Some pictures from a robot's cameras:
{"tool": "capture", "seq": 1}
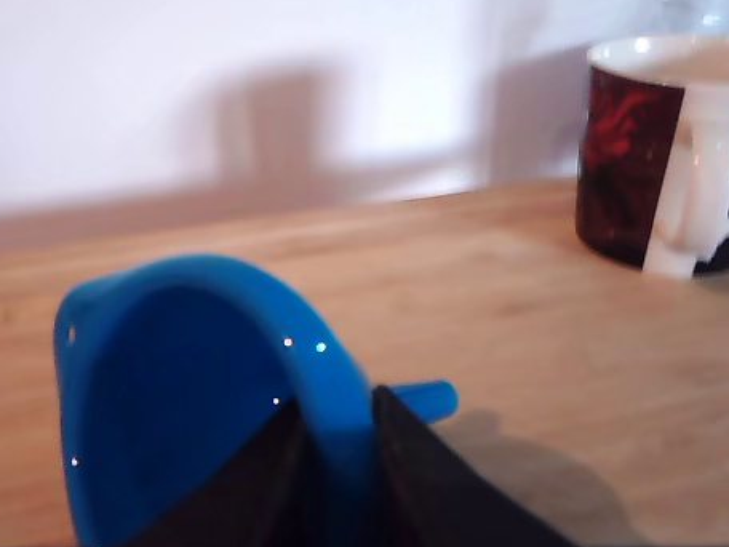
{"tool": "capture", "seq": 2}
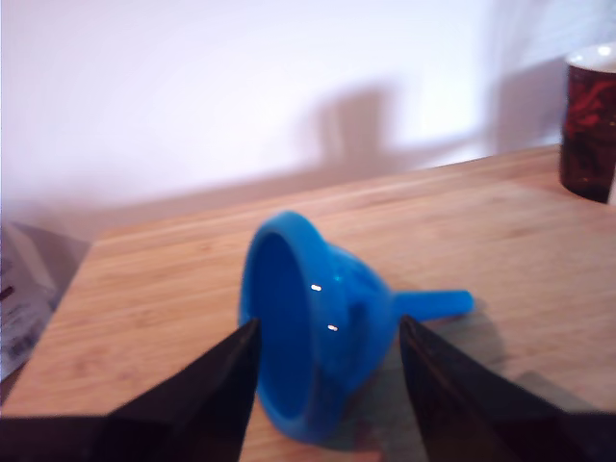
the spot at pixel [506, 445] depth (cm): 7.1
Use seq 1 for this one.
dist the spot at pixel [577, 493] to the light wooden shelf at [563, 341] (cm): 7.2
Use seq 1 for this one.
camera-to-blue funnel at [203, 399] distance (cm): 16.1
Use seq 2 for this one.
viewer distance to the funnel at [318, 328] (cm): 13.6
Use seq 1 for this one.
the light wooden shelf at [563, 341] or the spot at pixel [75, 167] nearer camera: light wooden shelf at [563, 341]
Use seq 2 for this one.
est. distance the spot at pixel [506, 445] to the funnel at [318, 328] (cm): 7.2
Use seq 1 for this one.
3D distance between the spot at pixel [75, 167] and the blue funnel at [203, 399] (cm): 33.8
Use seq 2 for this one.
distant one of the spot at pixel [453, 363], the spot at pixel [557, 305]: spot at pixel [557, 305]
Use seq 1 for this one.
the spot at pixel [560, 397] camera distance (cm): 23.4
